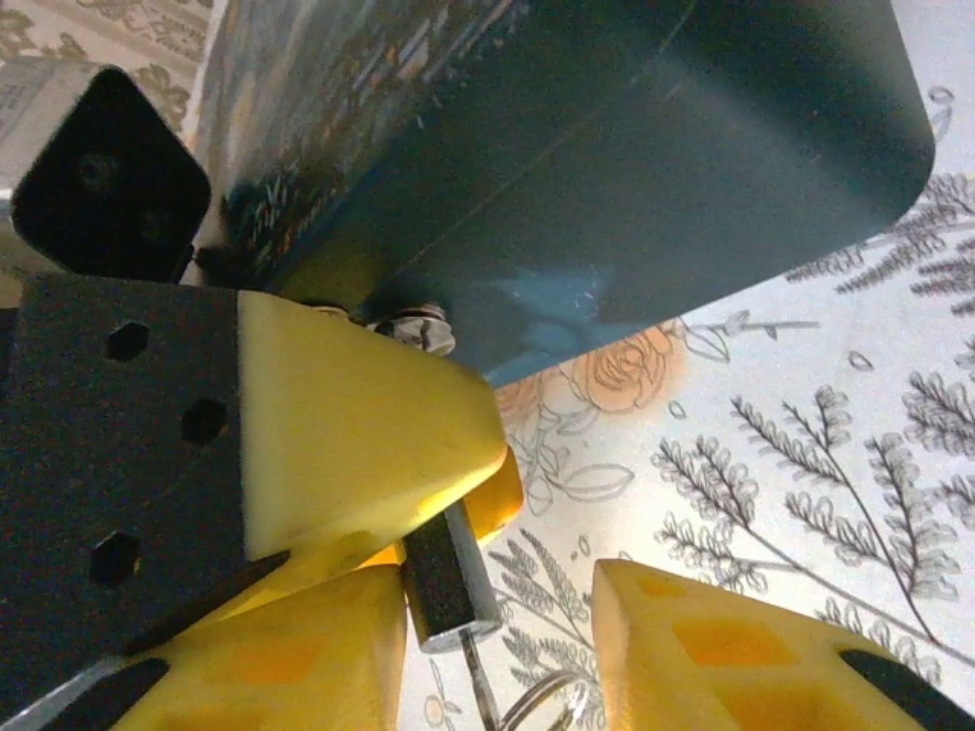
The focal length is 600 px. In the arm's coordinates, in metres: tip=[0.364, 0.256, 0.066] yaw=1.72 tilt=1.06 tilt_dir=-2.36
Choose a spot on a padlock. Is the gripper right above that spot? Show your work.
Padlock: pixel (447, 587)
Going straight down, the gripper lands at: (499, 591)
Error right in the image ≈ 0.002 m
Error up in the image ≈ 0.001 m
Image right, in the arm's axes = (cos(yaw), sin(yaw)) = (cos(1.72), sin(1.72)) = (-0.149, 0.989)
Image up, in the arm's axes = (-sin(yaw), cos(yaw)) = (-0.989, -0.149)
Move = error right × image right + error up × image up = 0.002 × (-0.149, 0.989) + 0.001 × (-0.989, -0.149) = (-0.001, 0.002) m
New position = tip + move = (0.364, 0.256) + (-0.001, 0.002) = (0.363, 0.258) m
Distance to move = √((-0.001)² + 0.002²) = 0.002 m
Lined up (within 0.02 m)? 0.002 < 0.02, so yes
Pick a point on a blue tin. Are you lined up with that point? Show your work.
Blue tin: pixel (610, 168)
Going straight down, the gripper lands at: (499, 591)
Error right in the image ≈ 0.037 m
Error up in the image ≈ 0.052 m
Image right, in the arm's axes = (cos(yaw), sin(yaw)) = (cos(1.72), sin(1.72)) = (-0.149, 0.989)
Image up, in the arm's axes = (-sin(yaw), cos(yaw)) = (-0.989, -0.149)
Move = error right × image right + error up × image up = 0.037 × (-0.149, 0.989) + 0.052 × (-0.989, -0.149) = (-0.057, 0.029) m
New position = tip + move = (0.364, 0.256) + (-0.057, 0.029) = (0.307, 0.285) m
Distance to move = √((-0.057)² + 0.029²) = 0.064 m
Lined up (within 0.02 m)? 0.064 ≥ 0.02, so no
